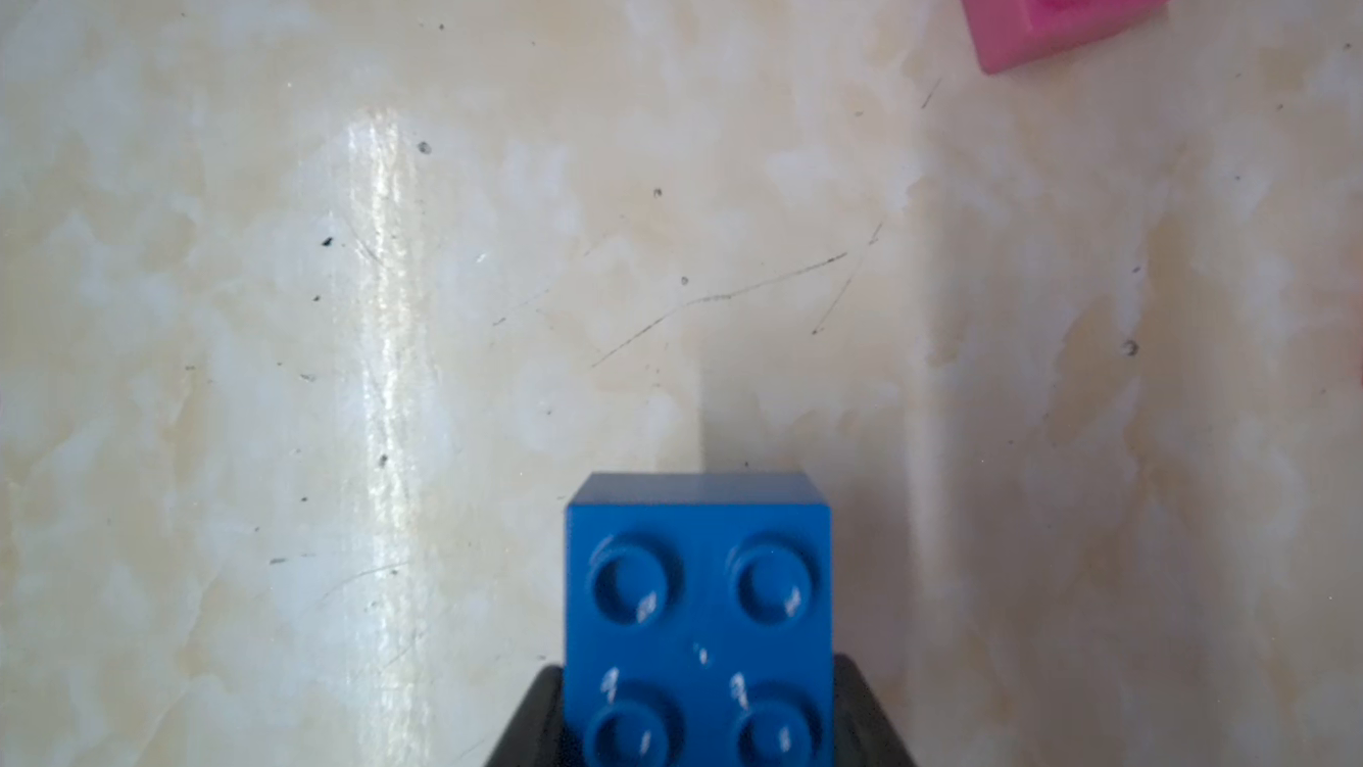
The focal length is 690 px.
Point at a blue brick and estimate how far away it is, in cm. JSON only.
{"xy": [699, 558], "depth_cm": 8.3}
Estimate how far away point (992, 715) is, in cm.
13.9
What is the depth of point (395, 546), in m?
0.134
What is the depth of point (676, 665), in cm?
8.1
